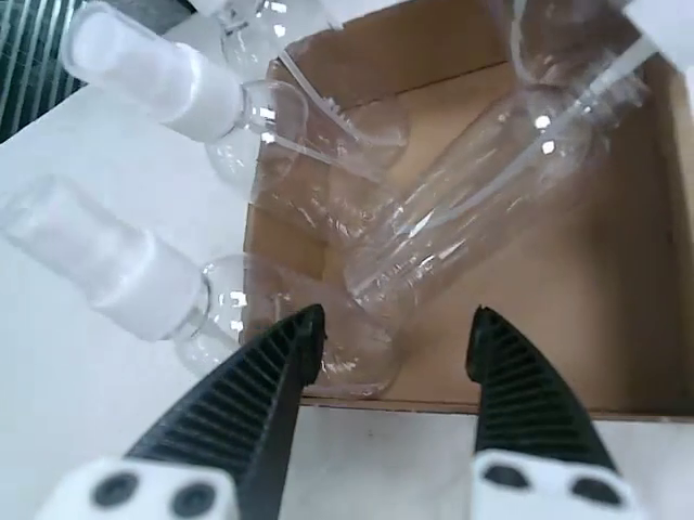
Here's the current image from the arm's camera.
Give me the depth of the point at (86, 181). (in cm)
40.6 centimetres

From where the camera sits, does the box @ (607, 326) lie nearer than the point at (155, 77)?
no

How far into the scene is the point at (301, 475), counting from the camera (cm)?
22.3 centimetres

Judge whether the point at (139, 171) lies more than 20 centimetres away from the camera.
yes

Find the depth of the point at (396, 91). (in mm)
257 millimetres

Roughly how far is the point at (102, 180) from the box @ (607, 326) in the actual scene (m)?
0.376 metres

